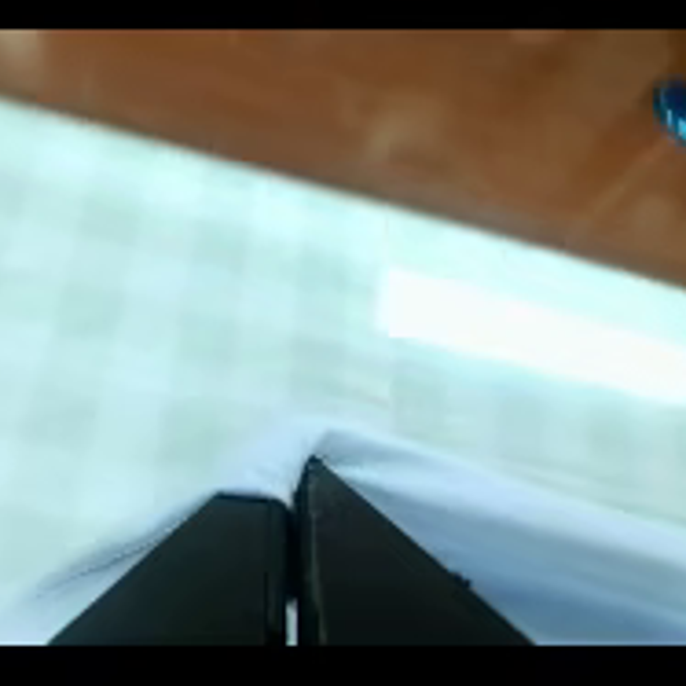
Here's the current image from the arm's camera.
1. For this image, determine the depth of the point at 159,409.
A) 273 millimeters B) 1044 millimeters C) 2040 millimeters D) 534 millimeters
D) 534 millimeters
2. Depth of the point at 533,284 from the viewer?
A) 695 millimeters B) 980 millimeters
A) 695 millimeters
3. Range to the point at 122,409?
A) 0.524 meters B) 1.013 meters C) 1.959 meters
A) 0.524 meters
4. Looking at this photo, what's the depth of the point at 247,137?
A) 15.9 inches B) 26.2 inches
B) 26.2 inches
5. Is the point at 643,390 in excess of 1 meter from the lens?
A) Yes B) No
B) No
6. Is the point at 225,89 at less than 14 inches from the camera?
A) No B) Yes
A) No
